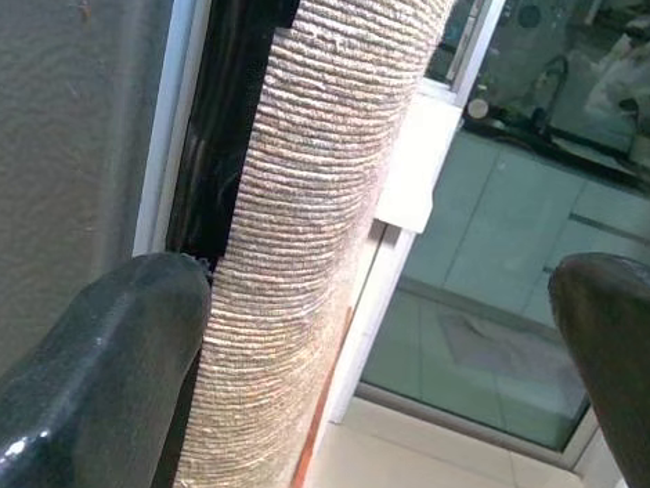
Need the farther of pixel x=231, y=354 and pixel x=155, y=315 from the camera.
Pixel x=231, y=354 sits farther back.
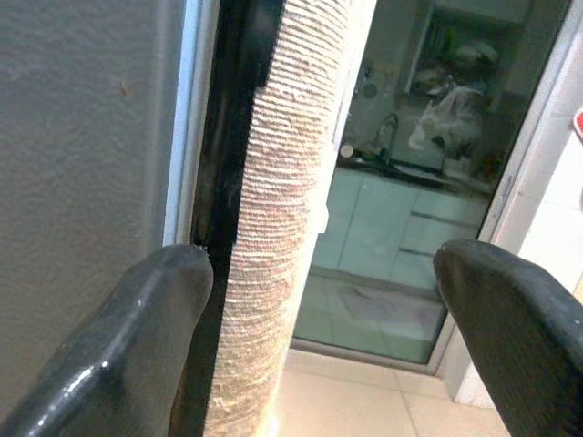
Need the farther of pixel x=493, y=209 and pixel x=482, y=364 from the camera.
Pixel x=493, y=209 sits farther back.
